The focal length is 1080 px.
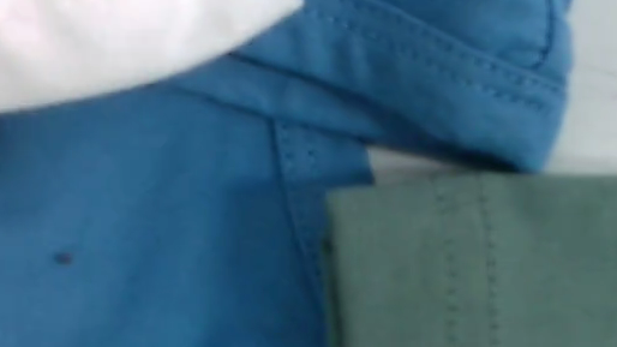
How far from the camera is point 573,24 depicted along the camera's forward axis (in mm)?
154

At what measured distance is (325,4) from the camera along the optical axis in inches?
5.89

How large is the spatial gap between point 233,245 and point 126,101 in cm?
2.4

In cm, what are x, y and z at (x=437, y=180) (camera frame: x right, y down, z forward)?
(1.8, 0.1, 15.0)

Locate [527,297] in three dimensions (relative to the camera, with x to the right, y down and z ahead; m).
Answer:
(0.030, 0.017, 0.147)

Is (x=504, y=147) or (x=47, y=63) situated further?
(x=504, y=147)

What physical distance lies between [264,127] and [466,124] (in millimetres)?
29

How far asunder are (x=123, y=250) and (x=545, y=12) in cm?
6.4

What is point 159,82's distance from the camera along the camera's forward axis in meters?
0.145

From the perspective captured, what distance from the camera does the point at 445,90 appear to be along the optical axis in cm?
14.6

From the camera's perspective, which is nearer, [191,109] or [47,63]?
[47,63]

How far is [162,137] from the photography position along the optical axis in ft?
0.478

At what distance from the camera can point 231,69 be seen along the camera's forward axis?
15.1 centimetres

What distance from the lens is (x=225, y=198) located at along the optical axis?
15.1cm

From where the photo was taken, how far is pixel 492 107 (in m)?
0.145

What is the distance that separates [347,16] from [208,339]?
0.047 m

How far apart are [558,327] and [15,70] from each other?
0.077 meters

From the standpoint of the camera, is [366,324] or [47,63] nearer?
[47,63]

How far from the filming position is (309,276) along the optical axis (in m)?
0.152

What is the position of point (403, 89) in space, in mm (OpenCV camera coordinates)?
(13, -11, 148)
